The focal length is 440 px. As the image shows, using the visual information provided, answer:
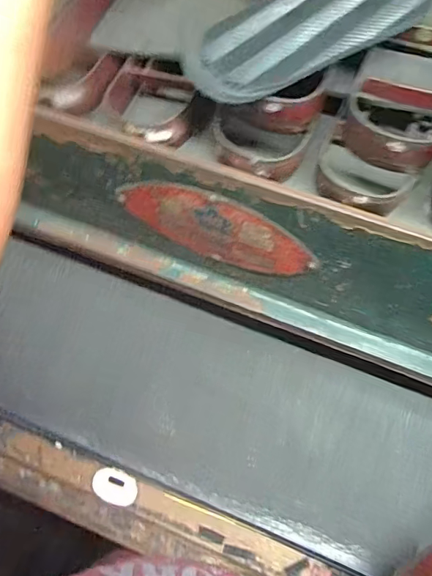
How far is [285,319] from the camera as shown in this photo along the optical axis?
588mm

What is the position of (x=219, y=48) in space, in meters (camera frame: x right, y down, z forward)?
(0.003, -0.193, 0.360)

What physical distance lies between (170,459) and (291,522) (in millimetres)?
175

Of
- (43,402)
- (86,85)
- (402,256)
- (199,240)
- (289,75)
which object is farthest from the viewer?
(43,402)

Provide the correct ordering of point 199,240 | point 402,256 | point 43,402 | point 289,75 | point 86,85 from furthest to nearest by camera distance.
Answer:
1. point 43,402
2. point 199,240
3. point 86,85
4. point 402,256
5. point 289,75

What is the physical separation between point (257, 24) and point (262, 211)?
16.0cm

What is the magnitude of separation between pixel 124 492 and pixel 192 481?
4.05 inches

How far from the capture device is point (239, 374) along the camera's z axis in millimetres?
650

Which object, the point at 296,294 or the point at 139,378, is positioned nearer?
the point at 296,294

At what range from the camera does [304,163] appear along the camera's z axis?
1.350ft

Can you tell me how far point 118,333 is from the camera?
66.1cm

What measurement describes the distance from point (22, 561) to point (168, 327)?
385 mm

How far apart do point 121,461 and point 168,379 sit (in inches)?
4.88

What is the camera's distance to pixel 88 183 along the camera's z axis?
1.735 ft

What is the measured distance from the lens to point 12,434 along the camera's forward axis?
68.8cm

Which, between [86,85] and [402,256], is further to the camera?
[86,85]

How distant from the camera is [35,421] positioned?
606 mm

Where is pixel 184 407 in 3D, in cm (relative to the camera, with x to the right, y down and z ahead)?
(-4.4, 17.0, 63.0)

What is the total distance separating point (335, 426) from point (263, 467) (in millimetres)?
115

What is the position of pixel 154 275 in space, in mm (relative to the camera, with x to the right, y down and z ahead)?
(-86, -18, 629)

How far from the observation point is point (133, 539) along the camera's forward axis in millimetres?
570

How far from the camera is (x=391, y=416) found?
0.61 m
